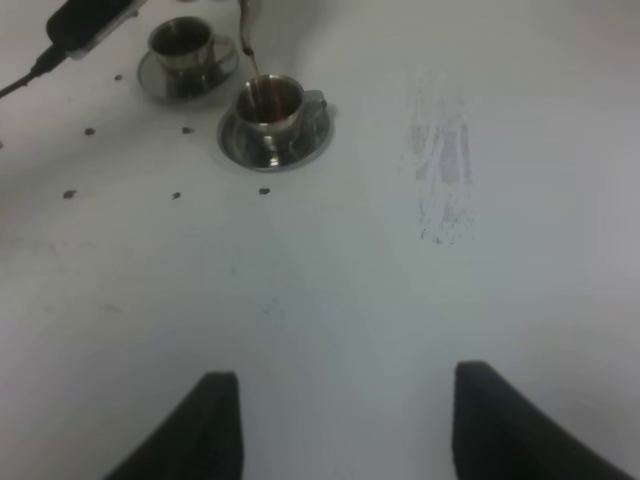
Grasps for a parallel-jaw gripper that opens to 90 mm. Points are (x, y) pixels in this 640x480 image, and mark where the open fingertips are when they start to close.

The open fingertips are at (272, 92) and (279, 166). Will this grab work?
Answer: Yes

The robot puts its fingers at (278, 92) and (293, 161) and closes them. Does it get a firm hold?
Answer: Yes

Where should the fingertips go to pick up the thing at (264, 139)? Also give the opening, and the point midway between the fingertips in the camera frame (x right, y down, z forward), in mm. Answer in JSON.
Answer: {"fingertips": [[233, 155], [330, 129]], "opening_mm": 80, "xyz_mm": [-28, -81, 480]}

